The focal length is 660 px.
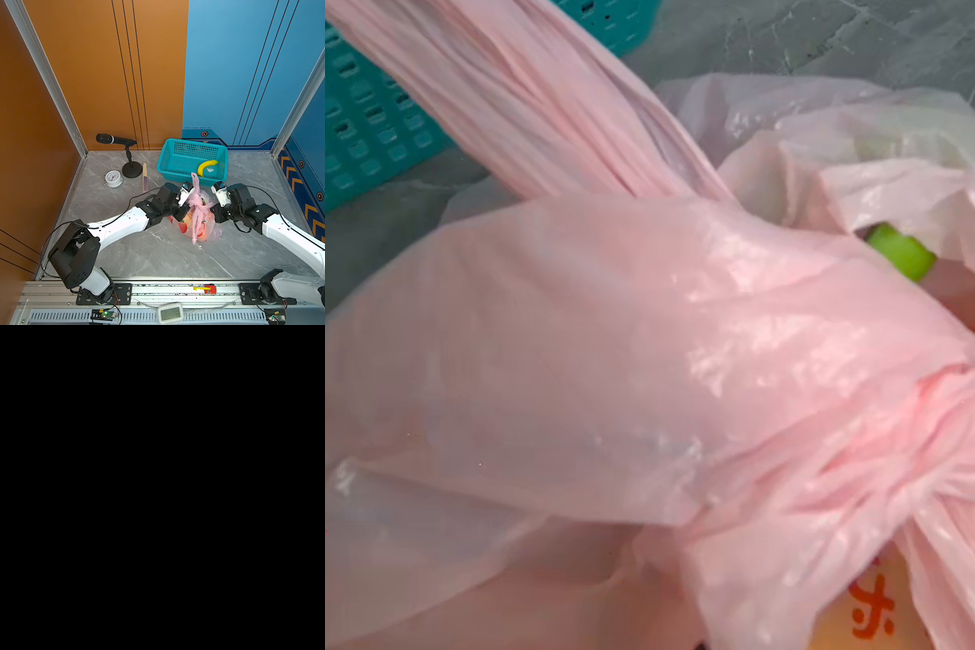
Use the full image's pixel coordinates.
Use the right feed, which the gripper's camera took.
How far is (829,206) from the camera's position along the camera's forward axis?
0.101 metres

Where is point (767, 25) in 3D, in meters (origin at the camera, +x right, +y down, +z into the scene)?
(0.057, -0.135, 0.309)

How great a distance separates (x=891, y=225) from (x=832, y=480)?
4.1cm

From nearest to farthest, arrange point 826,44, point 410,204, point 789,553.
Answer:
point 789,553 → point 410,204 → point 826,44

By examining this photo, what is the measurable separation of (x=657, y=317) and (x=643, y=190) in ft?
0.077

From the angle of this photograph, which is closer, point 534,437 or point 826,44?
point 534,437

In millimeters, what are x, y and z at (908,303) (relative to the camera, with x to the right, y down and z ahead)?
(39, -3, 95)

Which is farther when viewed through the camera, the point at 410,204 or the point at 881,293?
the point at 410,204

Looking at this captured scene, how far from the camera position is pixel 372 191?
28.0cm

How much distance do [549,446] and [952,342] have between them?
6.1cm

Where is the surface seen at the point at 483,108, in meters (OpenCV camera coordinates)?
(-0.026, -0.032, 0.108)

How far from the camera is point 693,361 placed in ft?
0.292

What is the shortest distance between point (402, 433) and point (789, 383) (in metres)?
0.063

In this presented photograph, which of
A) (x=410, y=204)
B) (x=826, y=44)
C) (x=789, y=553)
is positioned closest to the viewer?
(x=789, y=553)

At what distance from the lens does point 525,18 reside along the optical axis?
106 mm

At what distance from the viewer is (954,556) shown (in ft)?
0.319

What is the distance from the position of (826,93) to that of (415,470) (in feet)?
0.302

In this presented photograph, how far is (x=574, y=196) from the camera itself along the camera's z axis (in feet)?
0.317

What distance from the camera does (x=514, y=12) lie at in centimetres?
10.5

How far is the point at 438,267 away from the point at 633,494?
0.146 feet

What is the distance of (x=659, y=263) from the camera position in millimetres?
91

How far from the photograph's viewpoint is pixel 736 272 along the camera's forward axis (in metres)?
0.090
